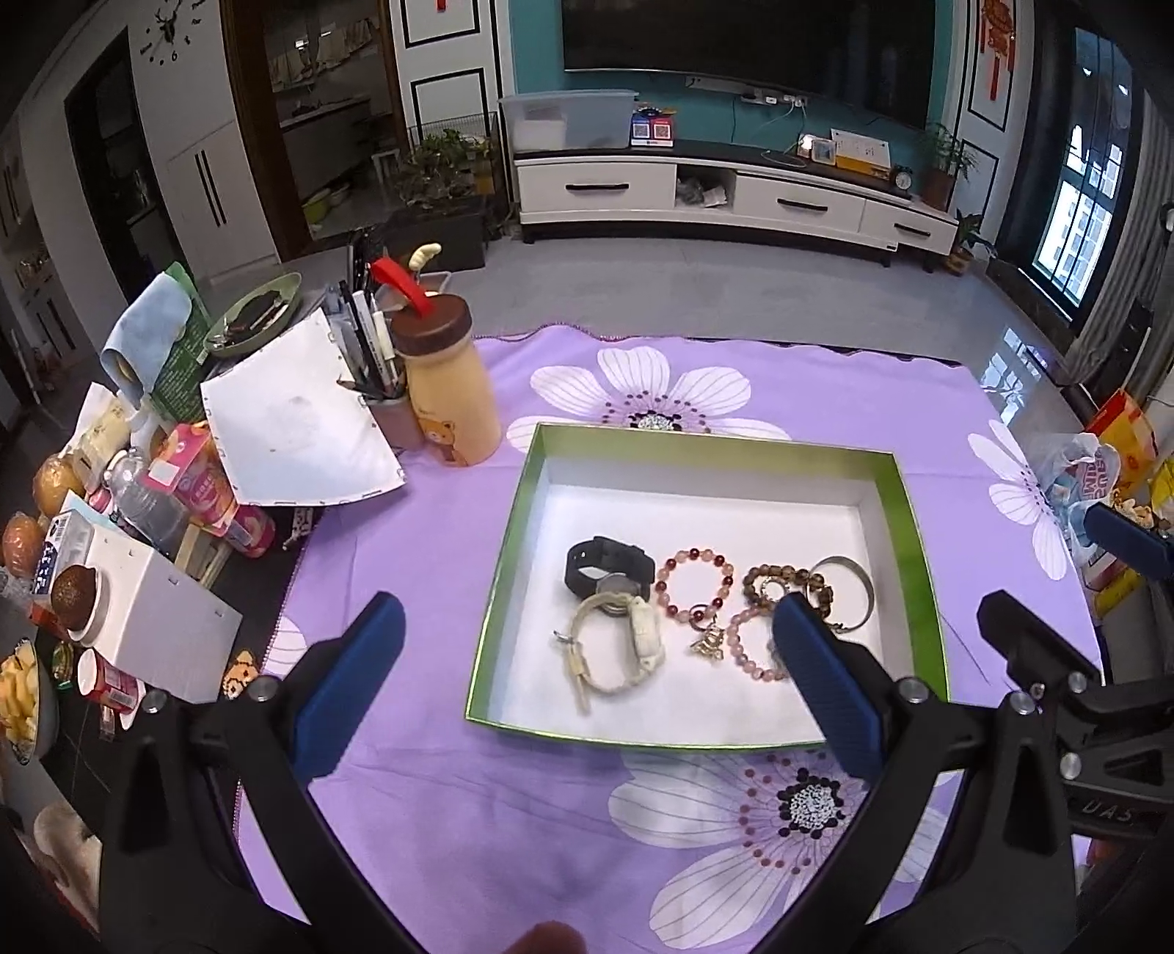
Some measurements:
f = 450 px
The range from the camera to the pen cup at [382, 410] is 36.0 cm.
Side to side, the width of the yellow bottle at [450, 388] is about 6.7 cm.
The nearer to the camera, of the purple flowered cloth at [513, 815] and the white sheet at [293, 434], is the purple flowered cloth.
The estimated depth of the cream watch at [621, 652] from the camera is 28.5 cm.
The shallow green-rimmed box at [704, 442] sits 31.1 cm from the camera.
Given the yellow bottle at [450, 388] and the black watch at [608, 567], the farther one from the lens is the yellow bottle.
